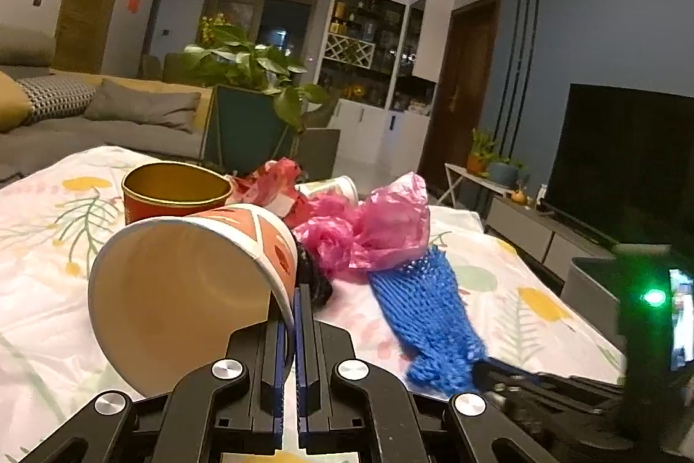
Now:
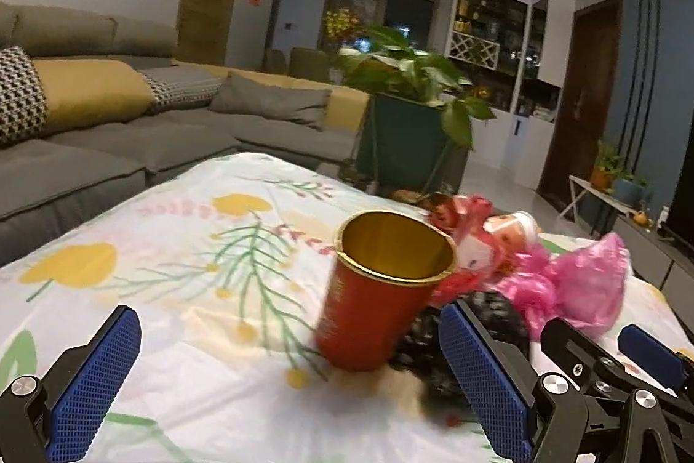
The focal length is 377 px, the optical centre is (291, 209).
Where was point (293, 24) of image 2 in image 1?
[171, 31]
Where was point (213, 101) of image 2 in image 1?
[87, 108]
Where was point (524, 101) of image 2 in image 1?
[399, 97]
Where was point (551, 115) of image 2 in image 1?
[426, 109]
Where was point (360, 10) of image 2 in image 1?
[238, 15]
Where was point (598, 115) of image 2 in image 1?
[473, 106]
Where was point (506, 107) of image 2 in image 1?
[380, 104]
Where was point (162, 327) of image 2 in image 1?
[8, 266]
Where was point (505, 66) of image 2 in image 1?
[380, 65]
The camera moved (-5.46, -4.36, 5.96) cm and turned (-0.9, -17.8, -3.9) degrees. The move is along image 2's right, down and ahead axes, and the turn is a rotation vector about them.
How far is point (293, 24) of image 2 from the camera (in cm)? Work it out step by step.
Match in image 1: (171, 31)
Lens distortion: too large to triangulate
Estimated depth ≈ 467.3 cm
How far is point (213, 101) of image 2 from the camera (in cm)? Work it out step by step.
Match in image 1: (87, 108)
Lens distortion: too large to triangulate
Estimated depth ≈ 207.9 cm
